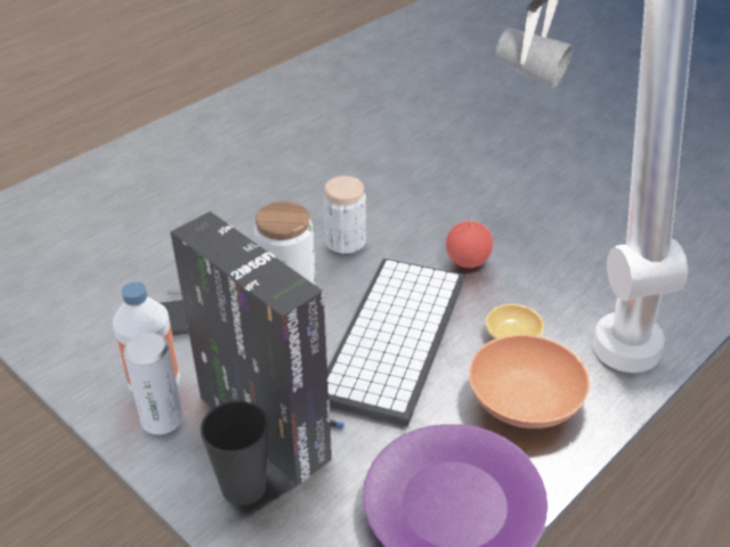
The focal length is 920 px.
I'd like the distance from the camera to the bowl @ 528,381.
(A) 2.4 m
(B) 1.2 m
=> (B)
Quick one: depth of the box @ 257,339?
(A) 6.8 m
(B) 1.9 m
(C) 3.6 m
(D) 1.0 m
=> (D)
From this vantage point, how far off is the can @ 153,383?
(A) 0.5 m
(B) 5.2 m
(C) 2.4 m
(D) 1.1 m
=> (D)
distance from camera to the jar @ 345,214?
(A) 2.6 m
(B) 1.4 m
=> (B)
